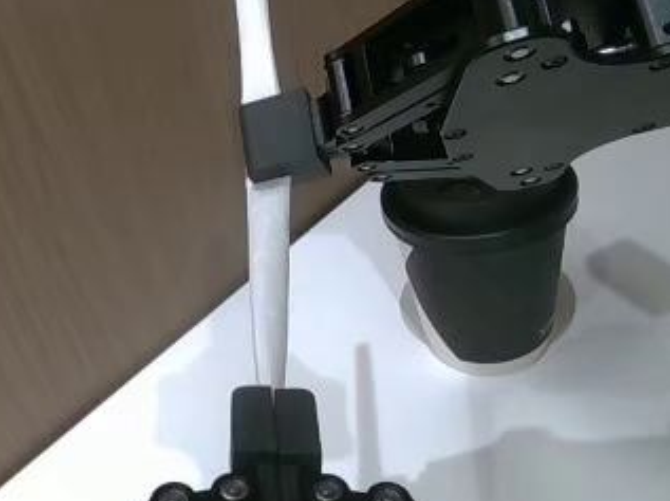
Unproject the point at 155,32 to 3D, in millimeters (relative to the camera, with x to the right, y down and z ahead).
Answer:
(-94, -114, 425)

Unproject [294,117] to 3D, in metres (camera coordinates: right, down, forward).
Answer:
(-0.010, -0.032, 0.199)

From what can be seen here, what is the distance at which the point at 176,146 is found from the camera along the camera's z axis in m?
0.46

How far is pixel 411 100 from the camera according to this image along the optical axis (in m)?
0.18

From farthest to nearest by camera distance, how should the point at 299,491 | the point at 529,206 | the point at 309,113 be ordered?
the point at 529,206
the point at 309,113
the point at 299,491

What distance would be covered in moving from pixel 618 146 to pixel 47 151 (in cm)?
38.1

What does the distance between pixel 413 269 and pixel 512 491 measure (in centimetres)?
10.7

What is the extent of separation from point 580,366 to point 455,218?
11.3 cm

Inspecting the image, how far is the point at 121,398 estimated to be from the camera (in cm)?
46.1

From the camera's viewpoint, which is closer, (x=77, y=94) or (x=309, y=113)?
(x=309, y=113)

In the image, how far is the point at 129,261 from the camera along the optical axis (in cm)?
45.4

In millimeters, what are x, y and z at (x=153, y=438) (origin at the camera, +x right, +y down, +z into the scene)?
(-96, 99, 434)

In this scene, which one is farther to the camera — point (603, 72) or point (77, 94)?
point (77, 94)

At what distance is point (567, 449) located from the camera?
388mm

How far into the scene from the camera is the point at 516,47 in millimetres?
153

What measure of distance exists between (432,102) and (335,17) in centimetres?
37.5

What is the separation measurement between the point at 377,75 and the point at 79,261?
290 millimetres

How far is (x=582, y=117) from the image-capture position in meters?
0.19

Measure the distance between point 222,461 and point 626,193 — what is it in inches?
11.86

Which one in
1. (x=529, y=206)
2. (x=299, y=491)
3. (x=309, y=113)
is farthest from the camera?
(x=529, y=206)

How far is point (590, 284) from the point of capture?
1.558ft

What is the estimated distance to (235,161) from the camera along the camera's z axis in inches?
19.60

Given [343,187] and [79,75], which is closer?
[79,75]
